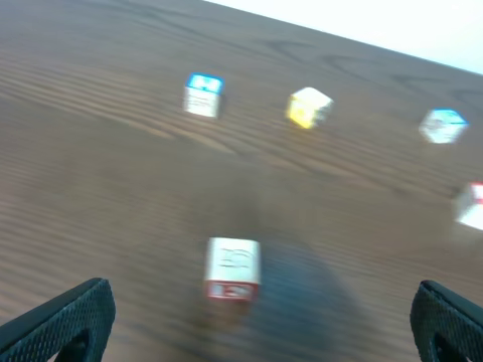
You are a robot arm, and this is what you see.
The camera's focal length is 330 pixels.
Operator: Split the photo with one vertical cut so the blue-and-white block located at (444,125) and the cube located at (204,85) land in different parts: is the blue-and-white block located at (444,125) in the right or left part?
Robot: right
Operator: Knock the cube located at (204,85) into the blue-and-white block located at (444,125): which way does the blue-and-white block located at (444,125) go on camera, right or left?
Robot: right
